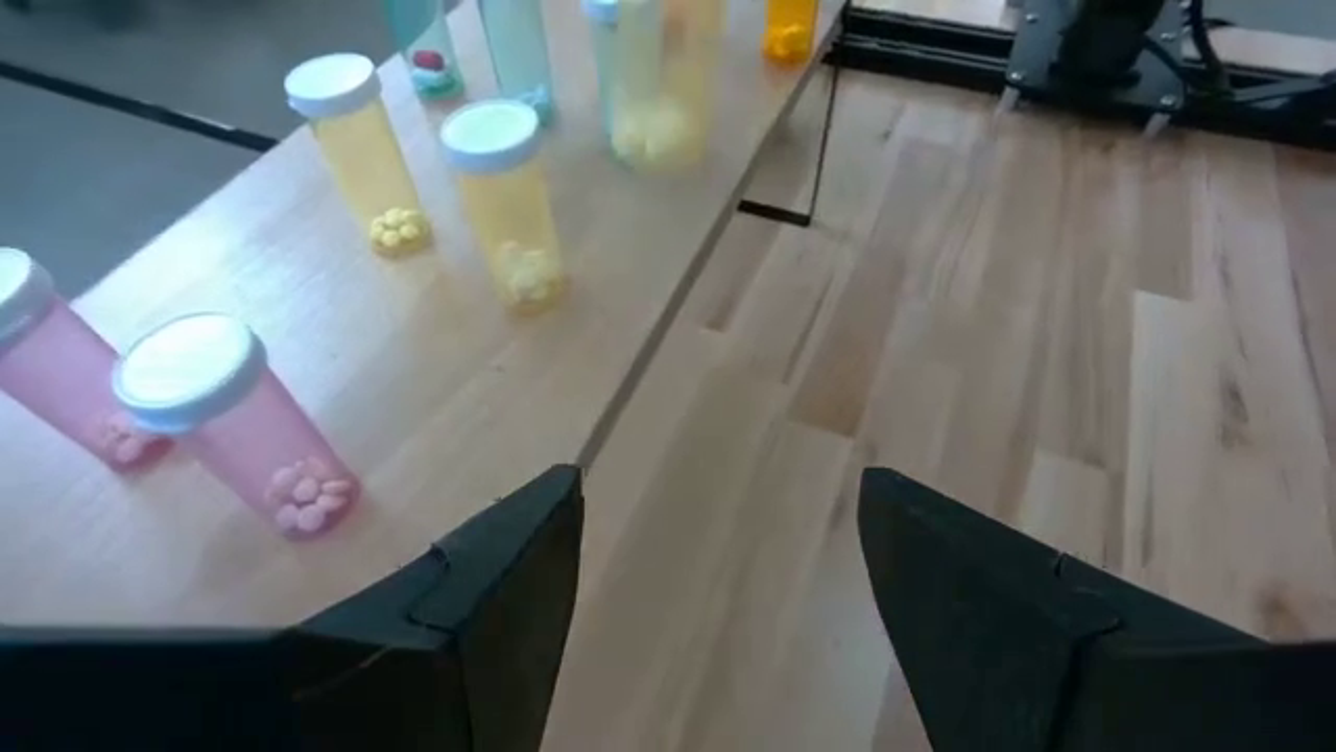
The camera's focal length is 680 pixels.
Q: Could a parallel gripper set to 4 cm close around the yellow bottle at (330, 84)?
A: yes
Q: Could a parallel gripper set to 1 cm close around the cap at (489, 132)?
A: no
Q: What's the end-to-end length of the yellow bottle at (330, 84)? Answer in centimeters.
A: 6.5 cm
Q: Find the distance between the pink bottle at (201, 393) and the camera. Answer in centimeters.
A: 13.0 cm
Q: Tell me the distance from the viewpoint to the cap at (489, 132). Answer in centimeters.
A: 18.0 cm
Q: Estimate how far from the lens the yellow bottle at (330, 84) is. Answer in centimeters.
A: 20.0 cm
